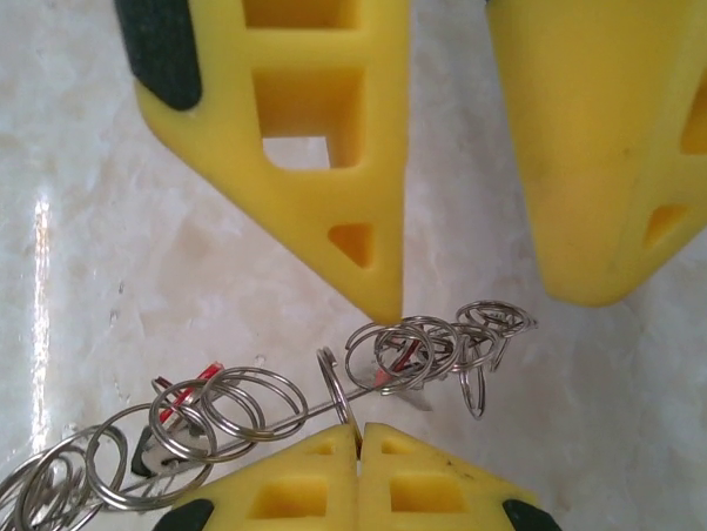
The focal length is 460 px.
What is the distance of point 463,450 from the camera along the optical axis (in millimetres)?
262

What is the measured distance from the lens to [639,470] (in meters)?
0.279

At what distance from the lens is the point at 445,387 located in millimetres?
271

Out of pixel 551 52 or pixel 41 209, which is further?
pixel 41 209

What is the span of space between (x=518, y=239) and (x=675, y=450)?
0.167 meters

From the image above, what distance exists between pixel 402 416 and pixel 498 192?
16.6 centimetres

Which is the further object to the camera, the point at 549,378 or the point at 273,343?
the point at 549,378

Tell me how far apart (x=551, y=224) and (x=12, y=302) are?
0.880 ft

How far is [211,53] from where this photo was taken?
4.2 centimetres

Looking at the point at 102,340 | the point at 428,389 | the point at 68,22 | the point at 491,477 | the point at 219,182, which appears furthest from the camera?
the point at 68,22

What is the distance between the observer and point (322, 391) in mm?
256

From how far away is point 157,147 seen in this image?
0.920 feet

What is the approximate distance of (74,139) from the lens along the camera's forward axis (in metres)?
0.272

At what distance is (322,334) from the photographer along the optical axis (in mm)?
266

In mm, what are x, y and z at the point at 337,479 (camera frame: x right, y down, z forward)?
(-2, 32, 68)

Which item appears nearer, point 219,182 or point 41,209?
point 219,182

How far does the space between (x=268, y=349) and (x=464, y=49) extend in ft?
0.873

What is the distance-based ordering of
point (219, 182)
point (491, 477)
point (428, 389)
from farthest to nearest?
point (428, 389)
point (491, 477)
point (219, 182)

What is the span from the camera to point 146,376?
9.48 inches

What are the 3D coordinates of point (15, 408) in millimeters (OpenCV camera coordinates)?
(-166, 70, 225)

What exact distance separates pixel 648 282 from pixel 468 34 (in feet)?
0.748

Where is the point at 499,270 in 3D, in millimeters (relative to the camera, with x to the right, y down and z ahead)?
(96, 4, 301)

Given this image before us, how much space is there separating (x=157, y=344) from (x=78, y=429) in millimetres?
54
